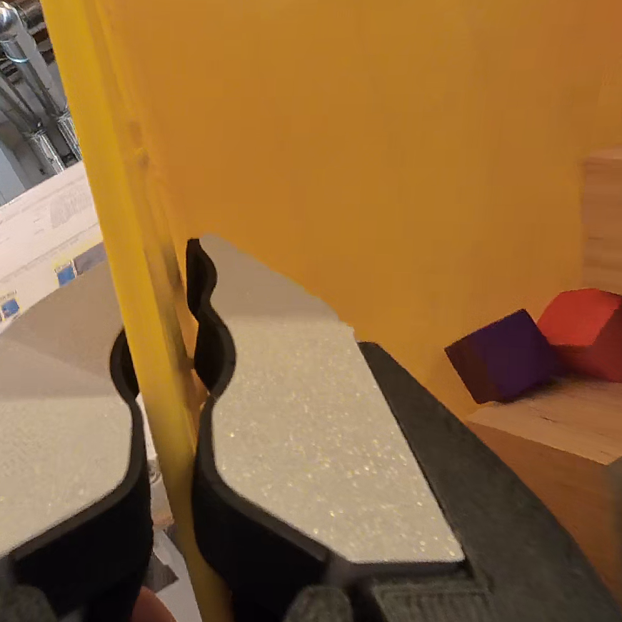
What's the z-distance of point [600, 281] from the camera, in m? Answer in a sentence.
Point [600, 281] lies at roughly 0.185 m from the camera.
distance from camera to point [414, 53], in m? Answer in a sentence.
Point [414, 53] appears at a camera distance of 0.186 m.
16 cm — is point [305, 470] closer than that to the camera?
yes
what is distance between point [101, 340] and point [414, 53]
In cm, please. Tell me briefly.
Straight-line distance, point [101, 340] to point [414, 53]: 14.3 cm.
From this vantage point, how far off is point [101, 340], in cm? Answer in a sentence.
In this image, the depth of point [101, 340] is roughly 8.9 cm.
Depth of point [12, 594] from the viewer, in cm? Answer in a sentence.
From where the picture was taken, point [12, 594] is about 5.5 cm away.
